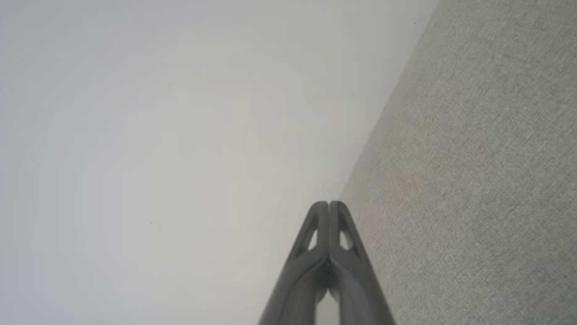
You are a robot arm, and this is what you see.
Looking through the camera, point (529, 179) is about 14.9 centimetres away.
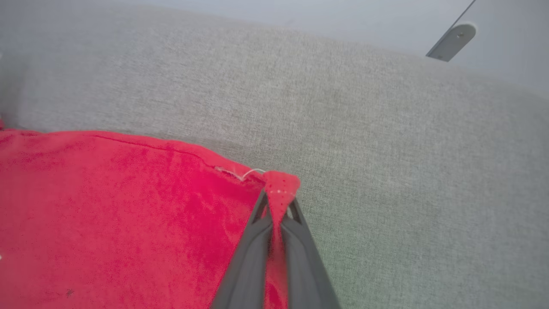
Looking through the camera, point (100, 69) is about 18.7 centimetres away.
